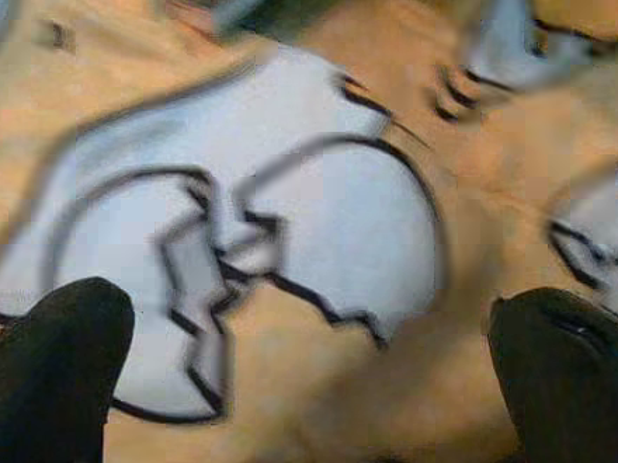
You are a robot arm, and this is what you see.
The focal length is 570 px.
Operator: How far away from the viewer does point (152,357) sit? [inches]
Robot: 11in
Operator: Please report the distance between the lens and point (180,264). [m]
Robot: 0.28m
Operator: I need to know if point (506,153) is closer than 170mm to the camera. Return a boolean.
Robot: false
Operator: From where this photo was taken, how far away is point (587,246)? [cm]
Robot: 34cm
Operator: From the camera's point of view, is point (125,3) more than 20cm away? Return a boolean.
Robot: true
